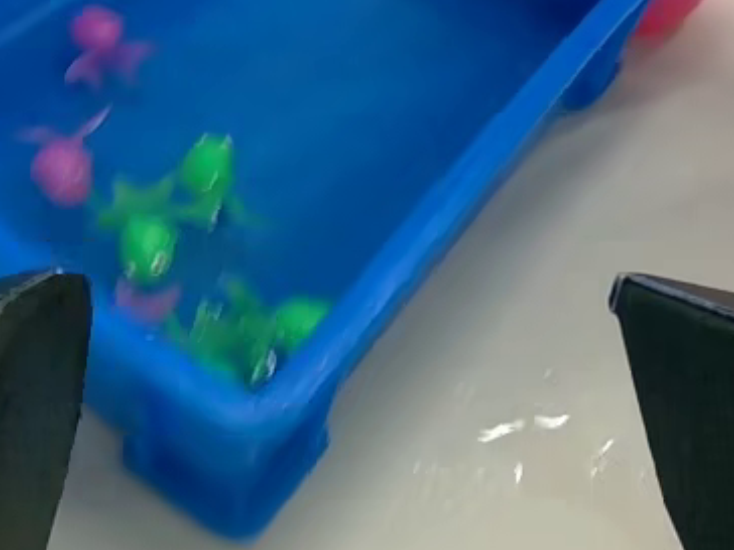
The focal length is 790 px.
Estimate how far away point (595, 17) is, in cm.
25.3
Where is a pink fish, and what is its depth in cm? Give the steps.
Position in the image: (95, 27)
Opposite edges: (75, 43), (149, 52)
Size in pixels = √((149 - 75)² + (52 - 43)²) = 75 px
Physical size ≈ 2.8 cm
Depth = focal length · physical size / size in pixels = 790 · 2.8 / 75 = 29.5 cm
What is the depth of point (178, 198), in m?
0.26
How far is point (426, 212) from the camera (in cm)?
20.0
